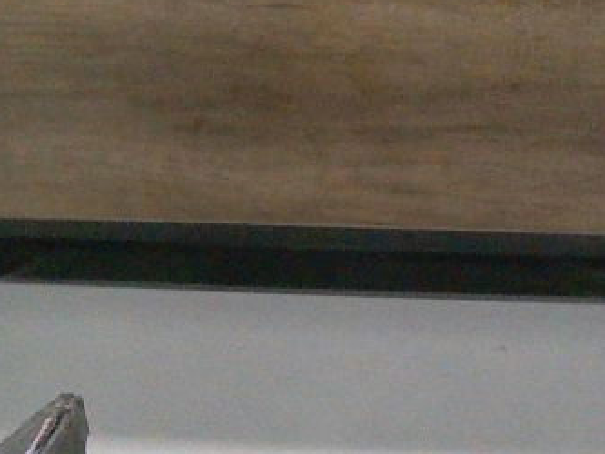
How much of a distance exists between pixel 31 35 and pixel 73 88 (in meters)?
0.078

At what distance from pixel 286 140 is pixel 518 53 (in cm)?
30.4

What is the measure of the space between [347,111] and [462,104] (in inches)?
5.58

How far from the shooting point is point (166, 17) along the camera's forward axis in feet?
2.871

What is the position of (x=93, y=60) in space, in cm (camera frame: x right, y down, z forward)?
(-25.9, -20.6, 91.1)

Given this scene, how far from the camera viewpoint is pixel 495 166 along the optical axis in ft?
3.071

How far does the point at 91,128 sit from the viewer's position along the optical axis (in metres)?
0.958

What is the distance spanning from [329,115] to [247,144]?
0.376 ft

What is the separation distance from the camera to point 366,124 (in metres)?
0.921

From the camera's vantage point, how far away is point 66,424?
3.63 inches

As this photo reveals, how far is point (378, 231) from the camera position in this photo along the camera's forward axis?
1001 millimetres

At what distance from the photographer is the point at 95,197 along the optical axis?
101.3cm

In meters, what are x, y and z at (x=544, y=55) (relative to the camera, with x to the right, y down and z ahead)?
(0.286, -0.203, 0.860)

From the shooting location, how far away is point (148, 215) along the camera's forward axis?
3.352 ft

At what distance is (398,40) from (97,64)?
1.221ft

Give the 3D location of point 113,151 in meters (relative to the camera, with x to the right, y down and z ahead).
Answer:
(-0.251, -0.100, 0.973)

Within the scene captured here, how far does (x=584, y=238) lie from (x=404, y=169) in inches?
10.58

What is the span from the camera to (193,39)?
885 millimetres
